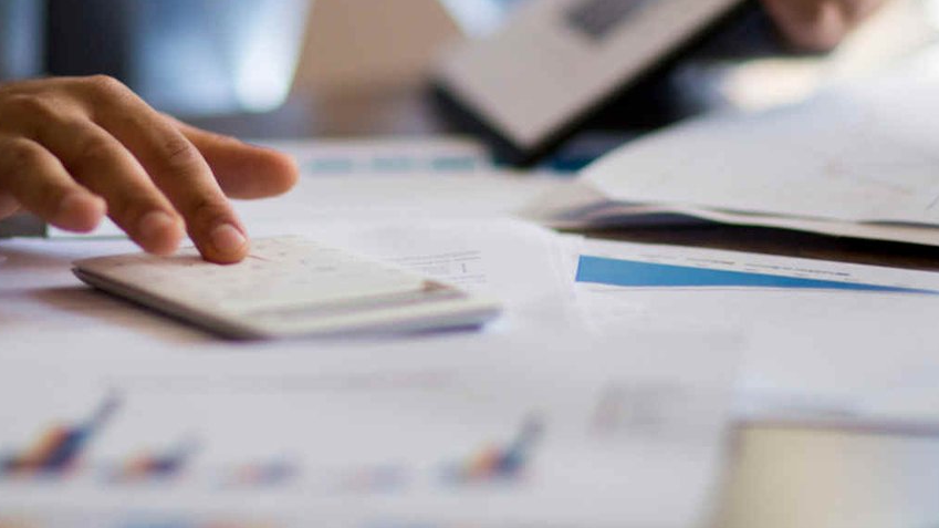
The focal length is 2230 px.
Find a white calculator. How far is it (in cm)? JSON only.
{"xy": [289, 291], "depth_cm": 64.4}
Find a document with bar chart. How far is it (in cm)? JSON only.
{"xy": [277, 435], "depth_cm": 54.5}
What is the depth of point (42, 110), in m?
0.723
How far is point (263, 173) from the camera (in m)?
0.740
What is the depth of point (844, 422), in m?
0.569
